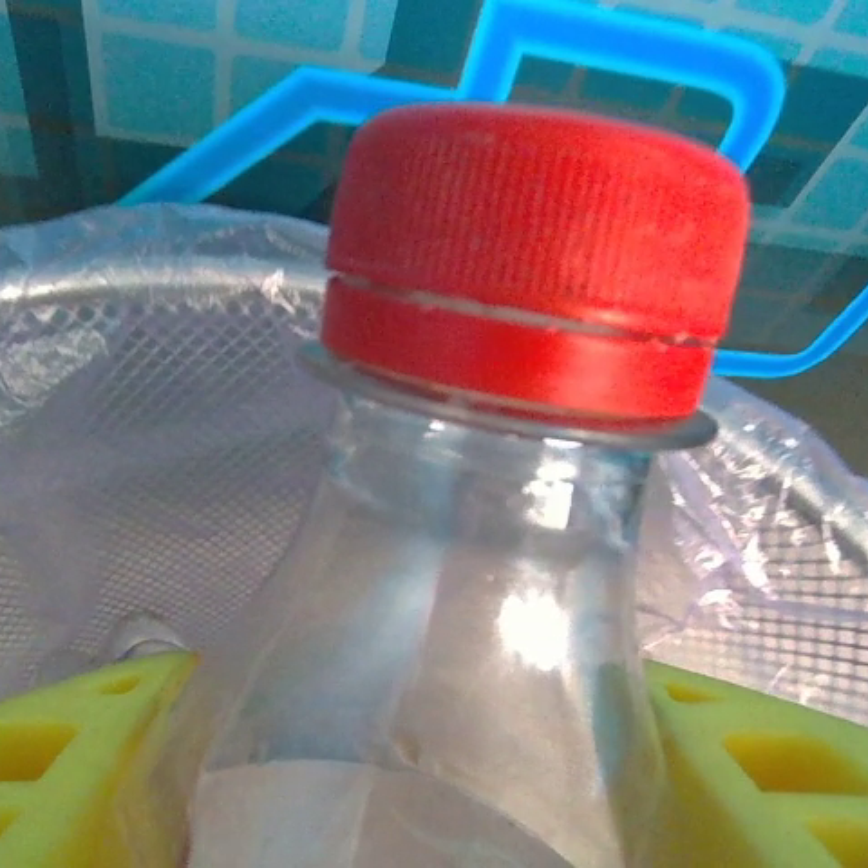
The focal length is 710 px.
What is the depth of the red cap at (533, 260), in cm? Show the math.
True size ≈ 2.5 cm
Edge pixels: (506, 398), (563, 110)
Size in pixels = sqrt((563 - 506)^2 + (398 - 110)^2) = 294 px
Distance from the camera = focal length * true size / size in pixels = 710 * 2.5 / 294 = 6.0 cm
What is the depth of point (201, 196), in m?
0.250
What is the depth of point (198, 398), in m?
0.149
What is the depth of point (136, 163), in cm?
23.7
